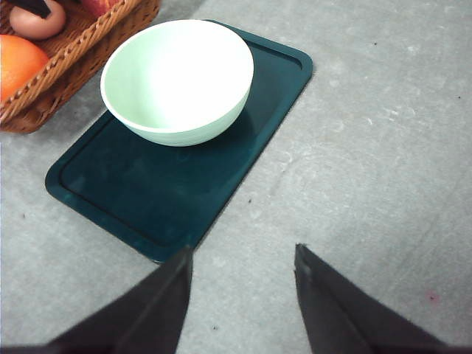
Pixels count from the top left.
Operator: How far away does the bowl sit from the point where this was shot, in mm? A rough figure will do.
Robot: 343 mm
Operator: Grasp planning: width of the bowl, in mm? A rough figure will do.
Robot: 129 mm
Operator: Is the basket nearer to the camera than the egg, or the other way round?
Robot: the basket
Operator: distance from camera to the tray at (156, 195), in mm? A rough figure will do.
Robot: 303 mm
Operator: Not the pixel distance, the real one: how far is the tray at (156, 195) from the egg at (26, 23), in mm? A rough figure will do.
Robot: 263 mm
